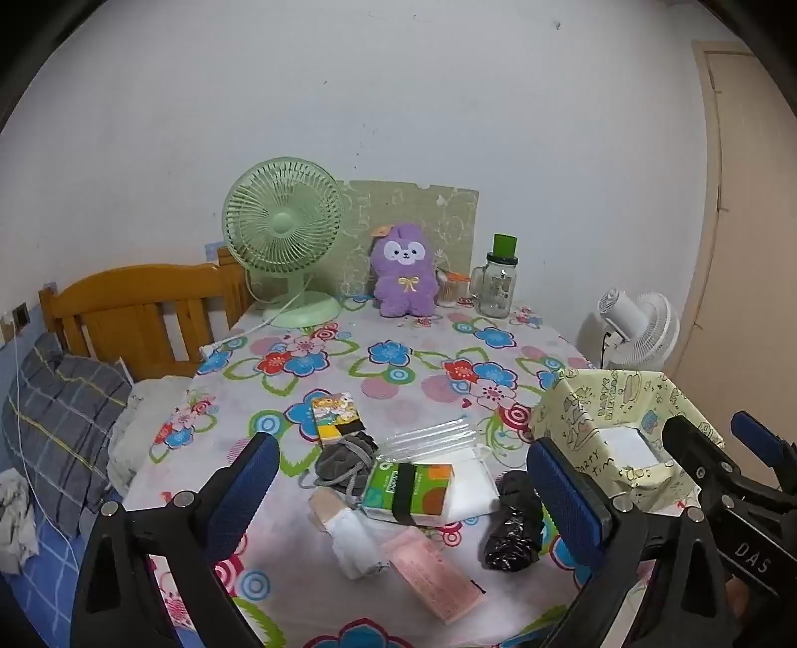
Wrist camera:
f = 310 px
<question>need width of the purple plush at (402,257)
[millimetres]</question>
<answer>around 129 mm</answer>
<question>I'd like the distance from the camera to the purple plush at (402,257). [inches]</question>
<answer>around 25.4 in</answer>
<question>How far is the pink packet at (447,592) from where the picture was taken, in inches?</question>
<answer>around 7.1 in</answer>
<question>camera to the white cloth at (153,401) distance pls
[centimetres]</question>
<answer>around 46.0 cm</answer>
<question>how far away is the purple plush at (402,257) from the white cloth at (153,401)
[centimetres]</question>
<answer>around 61.3 cm</answer>
